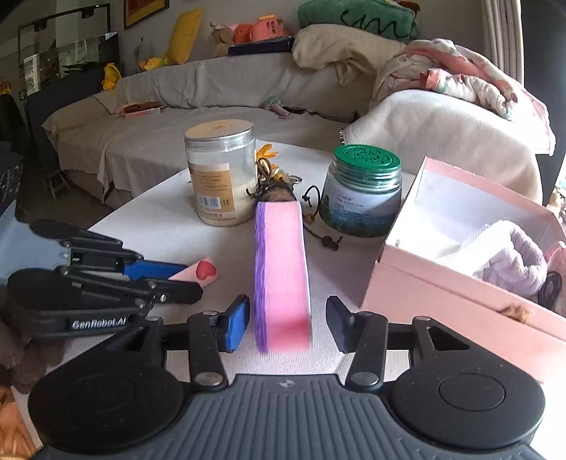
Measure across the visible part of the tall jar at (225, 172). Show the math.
Physical size ≈ 7.1 cm
Edges: (190, 176), (257, 169)
Apparent size = √((257 - 190)² + (176 - 169)²) = 67 px
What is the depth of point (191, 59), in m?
1.263
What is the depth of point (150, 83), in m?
1.371
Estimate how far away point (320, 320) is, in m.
0.192
